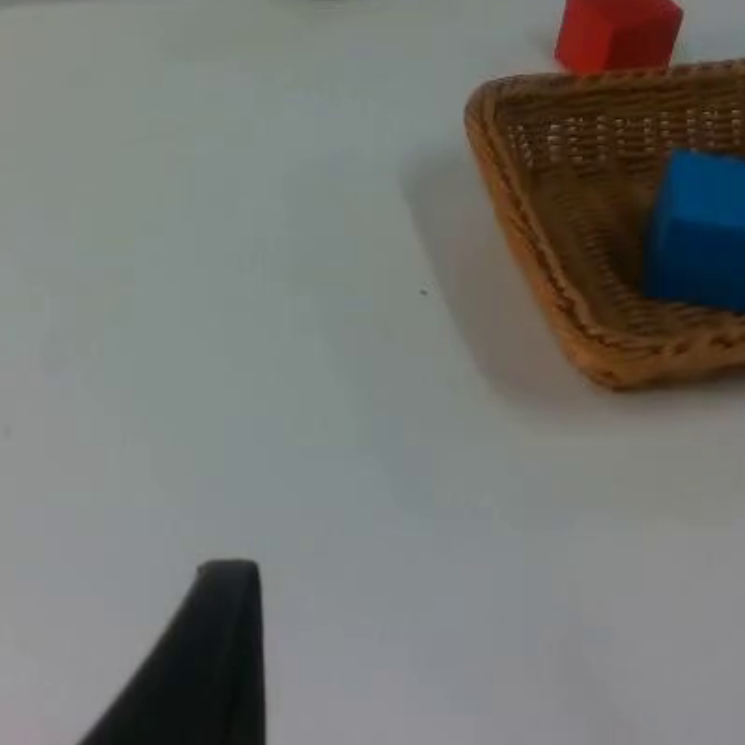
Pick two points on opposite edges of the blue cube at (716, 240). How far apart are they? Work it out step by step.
Real span ≈ 6.9 cm
Endpoints: (706, 305), (730, 158)
Span in pixels = sqrt((730 - 706)^2 + (305 - 158)^2) = 149 px
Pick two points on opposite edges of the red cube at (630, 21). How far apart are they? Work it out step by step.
Real span ≈ 7.0 cm
Endpoints: (560, 28), (682, 16)
Span in pixels = sqrt((682 - 560)^2 + (28 - 16)^2) = 123 px
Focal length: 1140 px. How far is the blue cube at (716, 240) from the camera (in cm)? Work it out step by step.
Depth = focal length * real span / span in pixels = 1140 * 6.9 / 149 = 52.8 cm
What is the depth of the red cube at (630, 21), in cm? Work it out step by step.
Depth = focal length * real span / span in pixels = 1140 * 7.0 / 123 = 64.9 cm
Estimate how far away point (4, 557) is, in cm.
45.7
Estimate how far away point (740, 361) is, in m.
0.475
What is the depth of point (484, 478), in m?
0.491
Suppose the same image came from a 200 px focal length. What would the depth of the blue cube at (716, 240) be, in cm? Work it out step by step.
Depth = focal length * real span / span in pixels = 200 * 6.9 / 149 = 9.3 cm
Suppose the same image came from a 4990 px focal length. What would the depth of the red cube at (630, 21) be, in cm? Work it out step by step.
Depth = focal length * real span / span in pixels = 4990 * 7.0 / 123 = 284.0 cm
